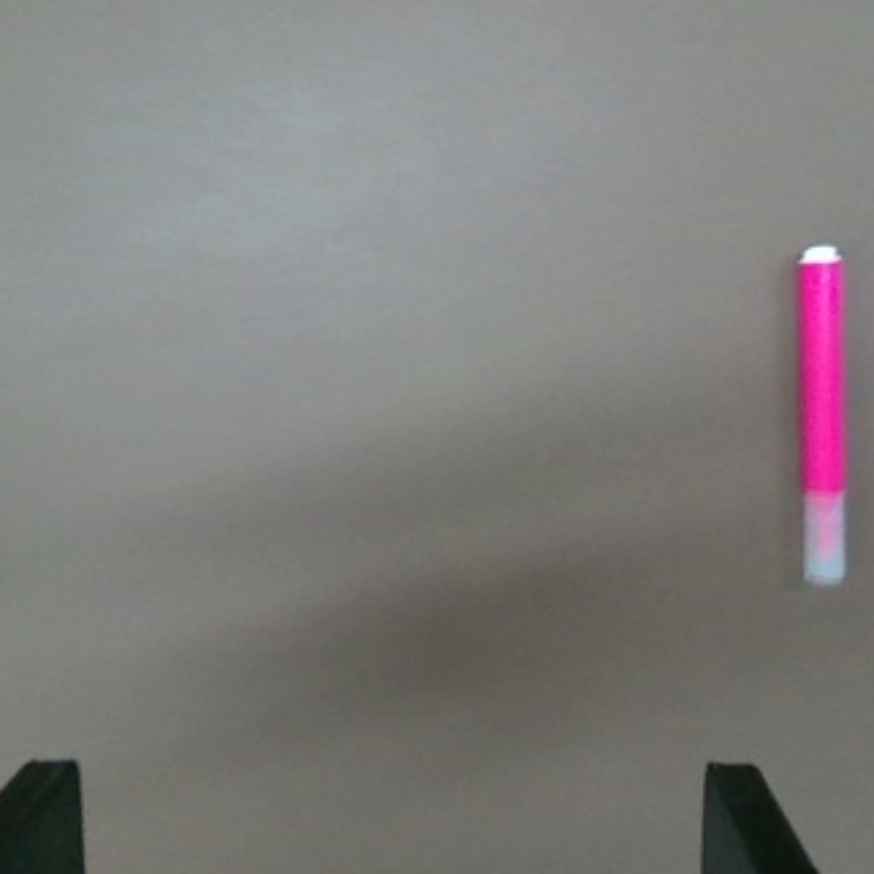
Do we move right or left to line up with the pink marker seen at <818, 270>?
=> Easy: right.
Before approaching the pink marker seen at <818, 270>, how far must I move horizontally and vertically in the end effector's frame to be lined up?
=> You'd move 0.148 meters to the right and 0.087 meters up.
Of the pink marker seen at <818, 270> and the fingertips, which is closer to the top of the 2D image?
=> The pink marker seen at <818, 270> is closer to the top edge than the fingertips.
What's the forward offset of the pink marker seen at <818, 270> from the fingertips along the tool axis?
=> About 0.251 meters, forward only.
